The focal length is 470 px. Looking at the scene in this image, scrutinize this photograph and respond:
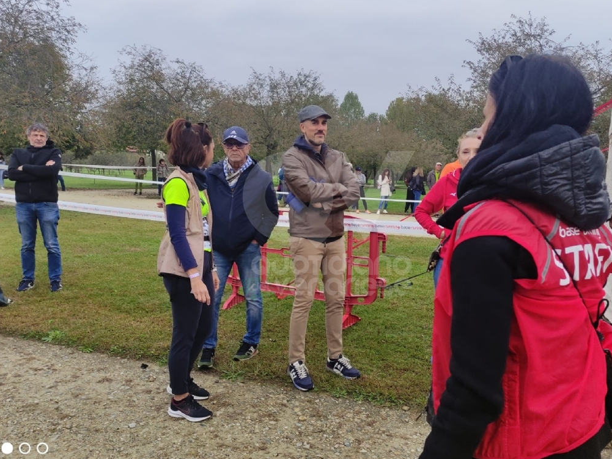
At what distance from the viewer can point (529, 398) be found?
1147 mm

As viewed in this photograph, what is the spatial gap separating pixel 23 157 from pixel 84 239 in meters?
4.41

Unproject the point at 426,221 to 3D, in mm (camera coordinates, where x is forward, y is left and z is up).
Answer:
(4145, -1066, 71)

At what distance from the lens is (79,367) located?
4.25 meters

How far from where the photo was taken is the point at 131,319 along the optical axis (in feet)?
17.5

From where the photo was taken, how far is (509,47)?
16.6 meters

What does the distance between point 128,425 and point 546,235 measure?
10.4 feet

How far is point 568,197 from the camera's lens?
3.67 feet

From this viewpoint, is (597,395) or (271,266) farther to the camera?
(271,266)

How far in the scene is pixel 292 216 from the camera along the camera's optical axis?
3.83 meters

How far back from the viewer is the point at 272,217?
4.35 m

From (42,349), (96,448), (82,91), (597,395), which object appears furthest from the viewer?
(82,91)

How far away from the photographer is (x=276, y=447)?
3.08 meters

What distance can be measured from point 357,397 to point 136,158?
38234 mm

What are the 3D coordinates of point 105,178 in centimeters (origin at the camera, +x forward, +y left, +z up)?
(1290, 537, 138)

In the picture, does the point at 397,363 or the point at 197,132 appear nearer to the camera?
the point at 197,132

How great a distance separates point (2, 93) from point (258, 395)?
16.7m

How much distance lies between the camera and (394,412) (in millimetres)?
3482

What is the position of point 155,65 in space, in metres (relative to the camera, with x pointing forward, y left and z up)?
(22.43, 7.05, 7.69)

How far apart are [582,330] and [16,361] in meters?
4.69

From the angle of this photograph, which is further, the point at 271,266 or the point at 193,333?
the point at 271,266

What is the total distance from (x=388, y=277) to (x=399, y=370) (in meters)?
3.45

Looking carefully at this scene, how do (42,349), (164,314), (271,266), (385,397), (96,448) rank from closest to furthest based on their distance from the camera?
(96,448) < (385,397) < (42,349) < (164,314) < (271,266)
